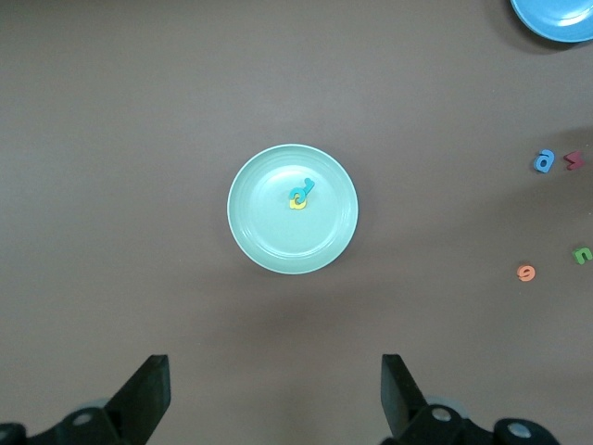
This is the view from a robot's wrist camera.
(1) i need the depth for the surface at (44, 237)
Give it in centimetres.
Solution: 57.2 centimetres
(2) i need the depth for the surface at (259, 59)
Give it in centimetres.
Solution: 53.6 centimetres
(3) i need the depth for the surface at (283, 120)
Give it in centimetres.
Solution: 54.8 centimetres
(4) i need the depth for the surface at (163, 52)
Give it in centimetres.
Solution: 53.4 centimetres
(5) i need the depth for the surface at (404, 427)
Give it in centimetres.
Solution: 11.4 centimetres
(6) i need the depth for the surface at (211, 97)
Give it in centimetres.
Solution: 54.3 centimetres
